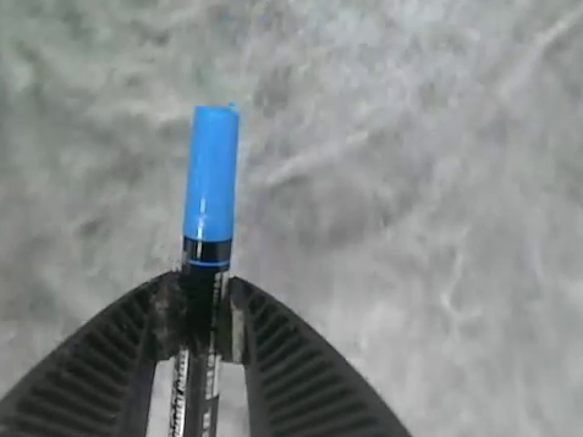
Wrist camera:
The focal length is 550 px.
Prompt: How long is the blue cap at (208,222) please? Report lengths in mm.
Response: 30mm

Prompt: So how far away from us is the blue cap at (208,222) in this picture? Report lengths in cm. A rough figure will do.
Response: 12cm

